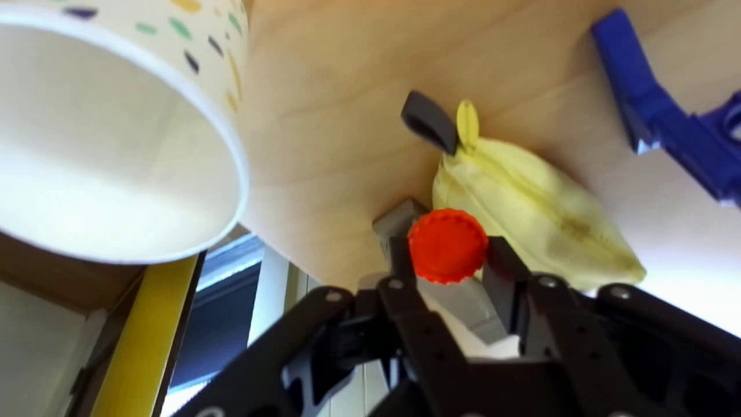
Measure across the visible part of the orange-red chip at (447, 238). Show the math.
Real size ≈ 2.8 cm
Edges: (443, 209), (454, 283)
Size in pixels = sqrt((454 - 443)^2 + (283 - 209)^2) = 75 px
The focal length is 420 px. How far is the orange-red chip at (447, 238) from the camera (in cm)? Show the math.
Depth = focal length * real size / size in pixels = 420 * 2.8 / 75 = 15.7 cm
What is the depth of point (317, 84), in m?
0.23
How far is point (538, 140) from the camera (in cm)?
26.7
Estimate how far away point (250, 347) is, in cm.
9.9
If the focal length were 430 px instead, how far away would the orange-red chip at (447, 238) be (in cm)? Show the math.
Depth = focal length * real size / size in pixels = 430 * 2.8 / 75 = 16.1 cm
